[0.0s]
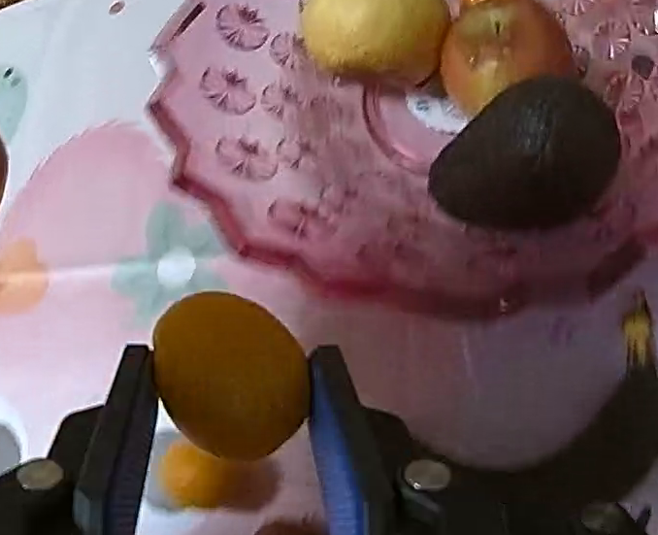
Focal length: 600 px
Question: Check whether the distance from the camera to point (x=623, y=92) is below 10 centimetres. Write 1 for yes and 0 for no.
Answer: 0

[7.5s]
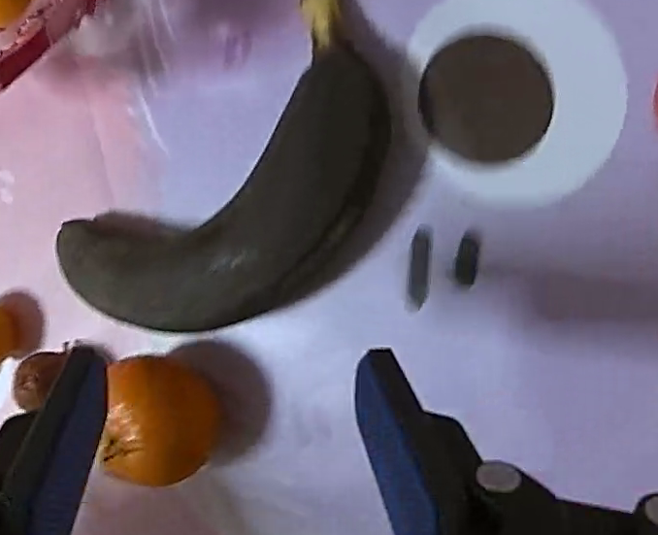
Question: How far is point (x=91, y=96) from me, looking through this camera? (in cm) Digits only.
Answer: 21.6

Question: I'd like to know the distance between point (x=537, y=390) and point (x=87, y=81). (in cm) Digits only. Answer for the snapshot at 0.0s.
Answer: 33.6

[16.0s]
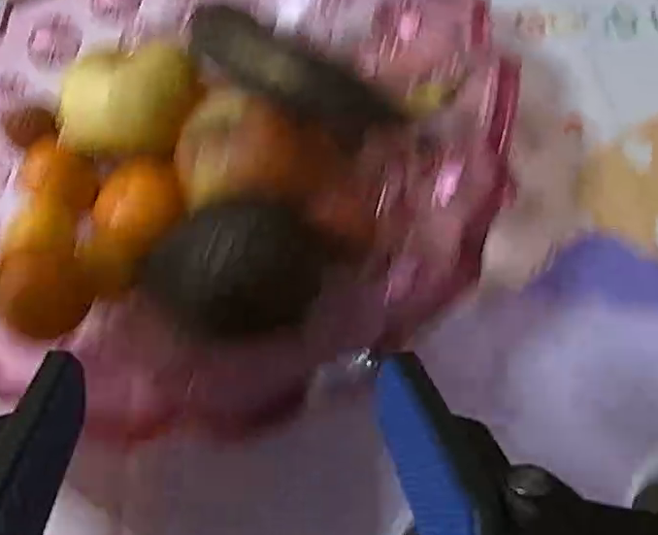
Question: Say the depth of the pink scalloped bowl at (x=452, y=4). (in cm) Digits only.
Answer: 23.9

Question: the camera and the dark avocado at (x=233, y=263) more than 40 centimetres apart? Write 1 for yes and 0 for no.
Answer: 0

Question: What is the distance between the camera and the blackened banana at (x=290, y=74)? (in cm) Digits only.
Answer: 20.4

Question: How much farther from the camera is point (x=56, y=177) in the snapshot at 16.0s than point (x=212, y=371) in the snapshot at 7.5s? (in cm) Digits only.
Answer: 4.1

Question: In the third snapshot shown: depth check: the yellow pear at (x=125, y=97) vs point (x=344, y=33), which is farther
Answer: point (x=344, y=33)

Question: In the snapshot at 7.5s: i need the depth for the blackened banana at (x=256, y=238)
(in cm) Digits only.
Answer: 16.2

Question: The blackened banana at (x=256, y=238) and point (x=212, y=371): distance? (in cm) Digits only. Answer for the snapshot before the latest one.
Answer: 6.2

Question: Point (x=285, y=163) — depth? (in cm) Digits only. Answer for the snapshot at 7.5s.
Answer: 16.0

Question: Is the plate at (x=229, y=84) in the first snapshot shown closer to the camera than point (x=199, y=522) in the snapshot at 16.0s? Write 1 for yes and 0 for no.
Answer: 0

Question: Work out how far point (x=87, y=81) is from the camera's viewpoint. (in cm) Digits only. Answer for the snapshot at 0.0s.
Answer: 36.7

